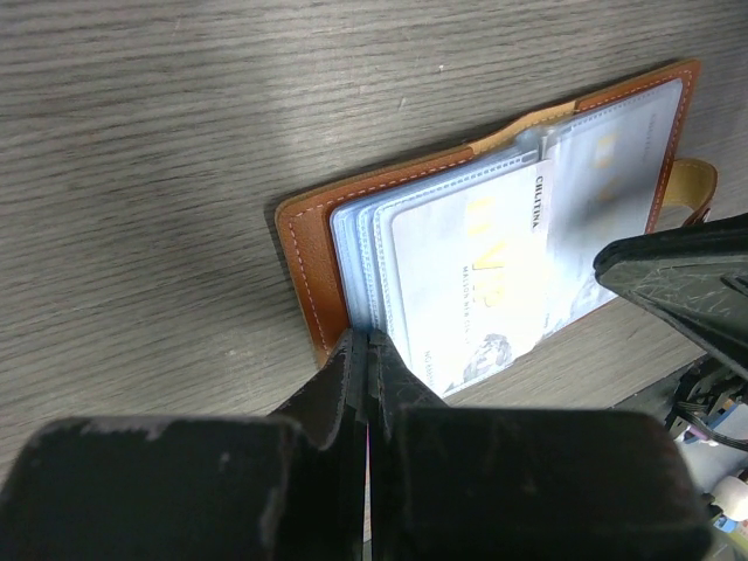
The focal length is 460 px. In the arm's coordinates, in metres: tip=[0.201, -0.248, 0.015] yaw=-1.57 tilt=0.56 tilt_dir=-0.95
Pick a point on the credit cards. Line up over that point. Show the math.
Credit cards: pixel (468, 275)
Spot straight below the gripper: (357, 329)
Error right in the picture ≈ 0.033 m
Error up in the picture ≈ 0.019 m
Picture right, in the arm's axes = (cos(yaw), sin(yaw)) = (cos(-1.57), sin(-1.57)) = (0.001, -1.000)
Picture up, in the arm's axes = (-sin(yaw), cos(yaw)) = (1.000, 0.001)
Move = error right * picture right + error up * picture up = 0.033 * (0.001, -1.000) + 0.019 * (1.000, 0.001) = (0.019, -0.033) m
Target = tip + move = (0.201, -0.248) + (0.019, -0.033) = (0.220, -0.281) m
Length of the move = sqrt(0.019^2 + (-0.033)^2) = 0.038 m
Lined up before moving (within 0.02 m)? 0.038 >= 0.02, so no
